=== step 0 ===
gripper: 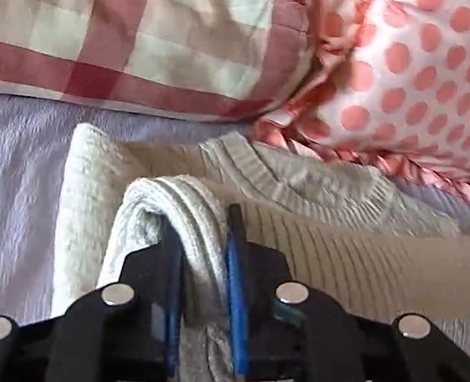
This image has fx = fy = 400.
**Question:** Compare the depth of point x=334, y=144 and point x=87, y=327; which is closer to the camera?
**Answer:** Point x=87, y=327.

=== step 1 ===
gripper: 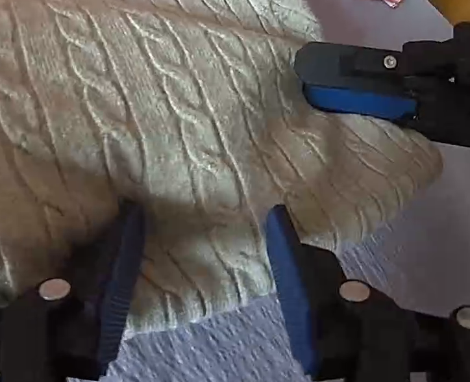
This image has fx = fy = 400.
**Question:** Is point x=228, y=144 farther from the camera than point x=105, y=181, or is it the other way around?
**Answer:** Point x=228, y=144.

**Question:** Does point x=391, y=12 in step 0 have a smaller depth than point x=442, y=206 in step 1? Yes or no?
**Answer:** No.

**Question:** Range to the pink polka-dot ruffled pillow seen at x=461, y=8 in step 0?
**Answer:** 31.5 centimetres.

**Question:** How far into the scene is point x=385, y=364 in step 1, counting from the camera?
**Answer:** 6.2 centimetres.

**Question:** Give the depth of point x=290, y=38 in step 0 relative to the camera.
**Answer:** 29.7 centimetres.

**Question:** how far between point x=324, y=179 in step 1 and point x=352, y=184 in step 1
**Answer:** 1.5 centimetres.

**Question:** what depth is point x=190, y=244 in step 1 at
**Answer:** 11.6 centimetres.

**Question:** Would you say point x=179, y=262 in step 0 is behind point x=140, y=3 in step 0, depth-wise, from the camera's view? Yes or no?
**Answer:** No.

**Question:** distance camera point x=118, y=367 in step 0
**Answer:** 7.0 centimetres.

